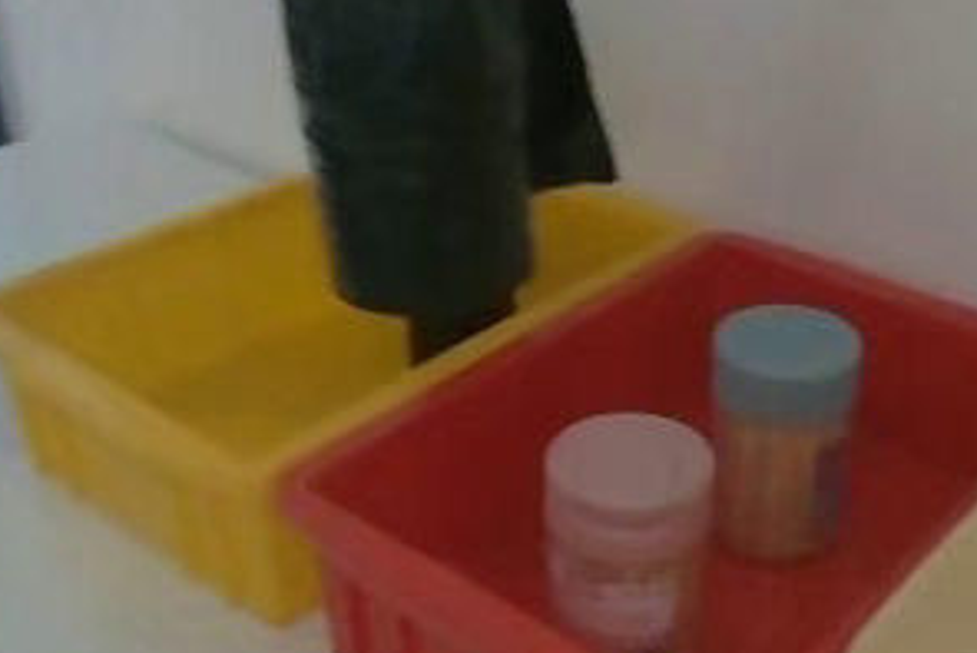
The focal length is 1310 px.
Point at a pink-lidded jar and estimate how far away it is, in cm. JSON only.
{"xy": [630, 478], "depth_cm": 37.7}
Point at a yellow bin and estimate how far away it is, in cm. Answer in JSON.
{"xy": [183, 362], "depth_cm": 56.9}
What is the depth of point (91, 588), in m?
0.46
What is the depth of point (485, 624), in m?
0.35
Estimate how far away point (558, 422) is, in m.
0.49
